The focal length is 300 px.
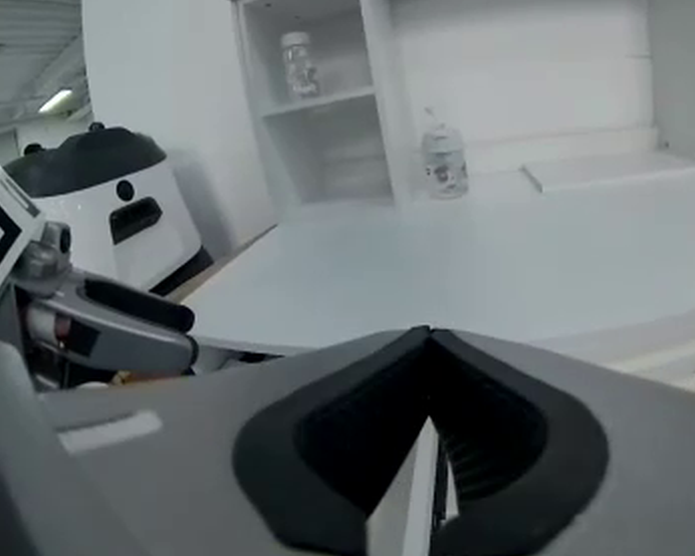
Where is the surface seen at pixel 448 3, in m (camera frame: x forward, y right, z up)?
(0.490, 0.207, 0.637)

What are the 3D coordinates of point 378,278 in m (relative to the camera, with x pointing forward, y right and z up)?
(0.405, 0.040, -0.001)

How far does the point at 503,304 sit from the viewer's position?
291 millimetres

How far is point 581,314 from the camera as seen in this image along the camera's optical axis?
23.9 centimetres

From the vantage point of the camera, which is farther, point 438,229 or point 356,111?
point 356,111

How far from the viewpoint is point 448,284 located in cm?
35.1

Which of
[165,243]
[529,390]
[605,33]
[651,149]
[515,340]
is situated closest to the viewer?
[529,390]

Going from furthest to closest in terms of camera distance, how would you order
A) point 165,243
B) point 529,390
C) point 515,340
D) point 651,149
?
1. point 165,243
2. point 651,149
3. point 515,340
4. point 529,390

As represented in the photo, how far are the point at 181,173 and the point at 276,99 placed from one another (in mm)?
633

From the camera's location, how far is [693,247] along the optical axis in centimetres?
22.2

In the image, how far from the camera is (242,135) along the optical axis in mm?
872

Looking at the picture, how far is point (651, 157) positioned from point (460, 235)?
1.827 feet

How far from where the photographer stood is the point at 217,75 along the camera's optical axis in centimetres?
79.0

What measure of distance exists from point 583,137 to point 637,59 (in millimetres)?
263

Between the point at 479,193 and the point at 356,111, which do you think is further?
the point at 356,111

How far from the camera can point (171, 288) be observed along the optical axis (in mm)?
845

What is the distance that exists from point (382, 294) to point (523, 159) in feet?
1.830

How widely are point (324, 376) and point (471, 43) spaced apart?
0.774 m

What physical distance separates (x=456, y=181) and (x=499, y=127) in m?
0.233

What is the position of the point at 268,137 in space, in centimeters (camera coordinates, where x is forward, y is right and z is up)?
(60.3, -17.9, 28.2)

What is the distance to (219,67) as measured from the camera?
0.772 m

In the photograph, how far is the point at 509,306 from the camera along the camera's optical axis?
11.23 inches
